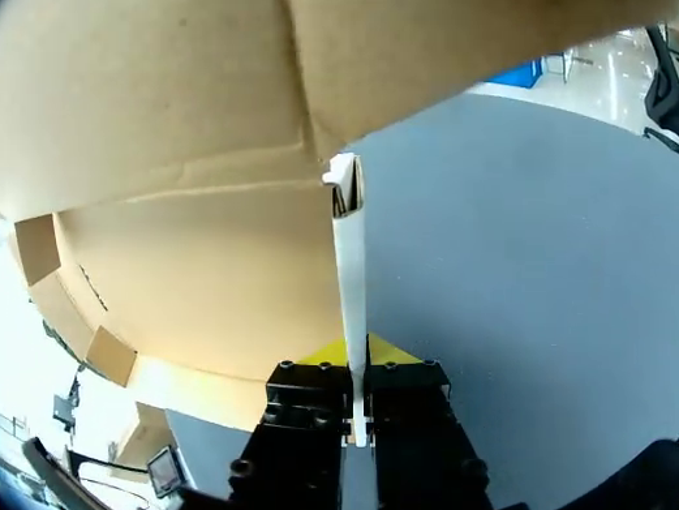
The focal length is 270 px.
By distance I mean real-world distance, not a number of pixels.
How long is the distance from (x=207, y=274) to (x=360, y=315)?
70 mm

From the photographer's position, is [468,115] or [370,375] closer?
[370,375]

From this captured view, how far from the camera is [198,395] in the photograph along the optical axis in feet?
0.465

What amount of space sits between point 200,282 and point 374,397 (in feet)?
0.284

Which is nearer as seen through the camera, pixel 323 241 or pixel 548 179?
pixel 323 241

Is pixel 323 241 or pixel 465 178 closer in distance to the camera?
pixel 323 241

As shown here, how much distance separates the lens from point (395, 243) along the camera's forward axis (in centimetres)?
27.1

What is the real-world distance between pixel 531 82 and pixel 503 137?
1923mm

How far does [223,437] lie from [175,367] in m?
0.144

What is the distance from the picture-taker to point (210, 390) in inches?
5.71

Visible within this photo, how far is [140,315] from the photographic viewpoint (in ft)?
0.451

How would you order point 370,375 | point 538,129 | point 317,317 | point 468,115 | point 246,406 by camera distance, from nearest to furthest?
point 370,375 < point 317,317 < point 246,406 < point 538,129 < point 468,115

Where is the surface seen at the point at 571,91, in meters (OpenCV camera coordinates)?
(1.645, -1.159, 1.160)

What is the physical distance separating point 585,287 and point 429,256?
0.148m

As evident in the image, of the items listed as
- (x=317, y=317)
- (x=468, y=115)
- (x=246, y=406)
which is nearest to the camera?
(x=317, y=317)

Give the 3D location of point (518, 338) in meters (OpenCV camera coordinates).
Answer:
(0.132, 0.065, 0.167)

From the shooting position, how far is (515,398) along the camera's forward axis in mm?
145

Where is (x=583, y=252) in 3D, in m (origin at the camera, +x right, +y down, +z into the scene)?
(0.208, 0.001, 0.167)

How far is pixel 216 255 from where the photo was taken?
10.1cm

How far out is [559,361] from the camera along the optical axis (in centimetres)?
14.0

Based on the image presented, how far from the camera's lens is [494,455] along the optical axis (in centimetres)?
12.9

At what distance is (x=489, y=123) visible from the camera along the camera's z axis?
305 millimetres

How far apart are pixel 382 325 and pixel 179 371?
0.168 metres
